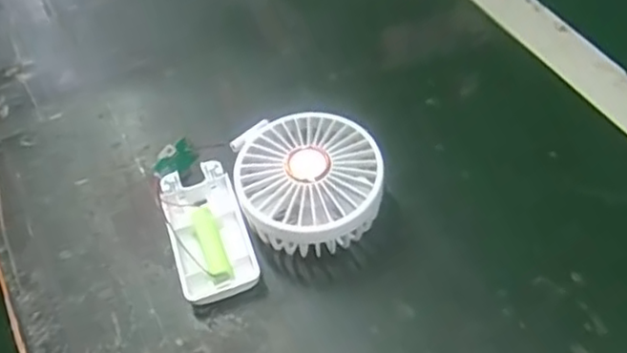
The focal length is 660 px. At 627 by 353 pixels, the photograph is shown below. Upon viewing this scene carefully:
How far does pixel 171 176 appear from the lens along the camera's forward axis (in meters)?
0.430

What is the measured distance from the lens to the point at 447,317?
0.372 meters

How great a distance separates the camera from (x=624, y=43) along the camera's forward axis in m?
1.505

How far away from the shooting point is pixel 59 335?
1.255 ft

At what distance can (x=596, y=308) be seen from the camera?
371 mm

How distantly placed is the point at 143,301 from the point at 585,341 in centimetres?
25.0

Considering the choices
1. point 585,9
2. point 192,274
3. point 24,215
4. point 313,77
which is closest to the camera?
point 192,274

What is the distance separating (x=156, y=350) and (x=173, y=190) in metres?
0.104

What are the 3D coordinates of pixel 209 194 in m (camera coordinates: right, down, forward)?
(-0.067, 0.011, 0.427)

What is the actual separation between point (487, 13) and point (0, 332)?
1053 millimetres

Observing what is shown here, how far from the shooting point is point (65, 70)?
51.9cm

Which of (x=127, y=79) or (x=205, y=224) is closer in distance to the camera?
(x=205, y=224)

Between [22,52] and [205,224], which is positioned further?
[22,52]

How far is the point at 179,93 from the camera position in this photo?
491 mm

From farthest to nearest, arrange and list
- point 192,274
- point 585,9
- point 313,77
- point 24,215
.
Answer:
point 585,9
point 313,77
point 24,215
point 192,274

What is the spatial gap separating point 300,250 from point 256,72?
159 millimetres

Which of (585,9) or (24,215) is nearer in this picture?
(24,215)

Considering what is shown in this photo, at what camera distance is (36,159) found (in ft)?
1.521

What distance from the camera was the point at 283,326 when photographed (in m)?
0.377

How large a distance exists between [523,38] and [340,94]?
148 mm

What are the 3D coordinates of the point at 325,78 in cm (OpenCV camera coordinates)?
(0.9, -7.2, 48.8)

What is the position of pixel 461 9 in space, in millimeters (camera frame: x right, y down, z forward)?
(118, -134, 529)

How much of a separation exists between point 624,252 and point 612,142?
8.4cm
